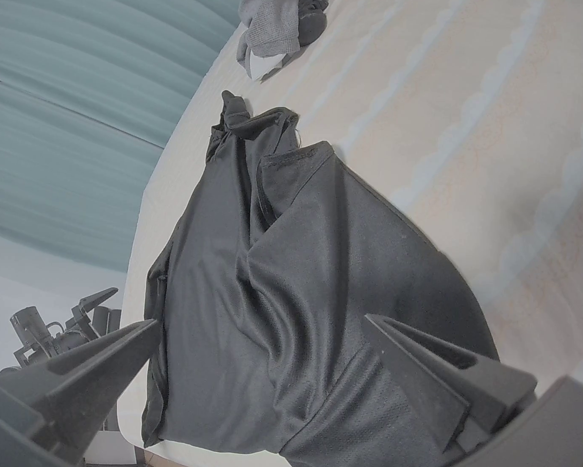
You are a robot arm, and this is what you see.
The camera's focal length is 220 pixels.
Which is nearer to the camera, would you say: the surface at (97, 185) or the surface at (316, 268)? Reply in plain English. Answer: The surface at (316, 268) sits closer.
The surface at (123, 266) is how far from the camera? Reply in plain English. Answer: 2.05 m.
Where along the depth axis is the surface at (112, 310), counting from the camera? Reply in plain English. Answer: 1.79 m or so.
How far does the surface at (126, 331) sit from the surface at (123, 266)? Reply in plain English. Answer: Around 2.73 m, point to point.
Guess how far the surface at (137, 71) is from the lens. Reply in plain English. Answer: I'd say 0.94 m.
